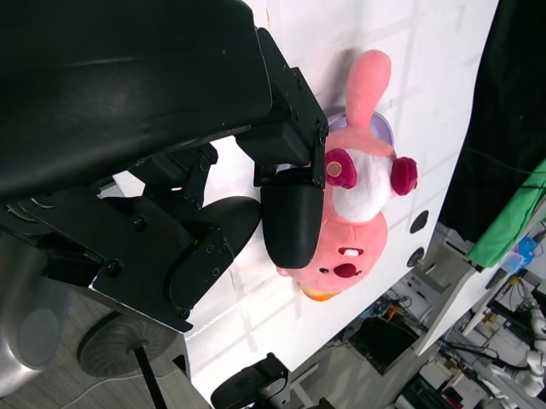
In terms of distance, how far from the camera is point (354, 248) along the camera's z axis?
0.326 meters

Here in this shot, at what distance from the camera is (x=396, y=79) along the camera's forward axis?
39.7 centimetres

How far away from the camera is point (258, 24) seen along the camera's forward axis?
0.836 ft

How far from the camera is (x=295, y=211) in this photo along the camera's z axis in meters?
0.130

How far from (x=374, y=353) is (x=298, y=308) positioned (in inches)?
103.40

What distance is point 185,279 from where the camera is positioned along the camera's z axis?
9.6cm

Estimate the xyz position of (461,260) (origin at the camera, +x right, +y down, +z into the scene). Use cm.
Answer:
(59.7, 18.2, 109.3)

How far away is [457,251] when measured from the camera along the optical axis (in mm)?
1075

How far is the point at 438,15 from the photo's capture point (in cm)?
37.9

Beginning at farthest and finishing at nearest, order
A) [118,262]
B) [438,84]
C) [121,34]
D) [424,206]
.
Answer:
[424,206]
[438,84]
[118,262]
[121,34]

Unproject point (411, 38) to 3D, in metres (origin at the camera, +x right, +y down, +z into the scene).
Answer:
(0.148, -0.184, 0.372)

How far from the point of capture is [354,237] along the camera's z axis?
321mm

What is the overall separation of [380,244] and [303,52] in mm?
198

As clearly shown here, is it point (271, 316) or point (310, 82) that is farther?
point (271, 316)

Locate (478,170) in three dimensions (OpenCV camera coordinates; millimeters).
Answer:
(534, -90, 895)

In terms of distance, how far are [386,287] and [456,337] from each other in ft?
7.424

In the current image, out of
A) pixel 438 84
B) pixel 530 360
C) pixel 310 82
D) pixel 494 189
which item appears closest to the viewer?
pixel 310 82

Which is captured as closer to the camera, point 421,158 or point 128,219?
point 128,219

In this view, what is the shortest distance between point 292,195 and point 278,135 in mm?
25

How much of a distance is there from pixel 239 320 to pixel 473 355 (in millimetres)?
2563

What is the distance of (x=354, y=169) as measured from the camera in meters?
0.275

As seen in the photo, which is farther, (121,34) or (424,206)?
(424,206)

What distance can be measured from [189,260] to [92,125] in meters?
0.050
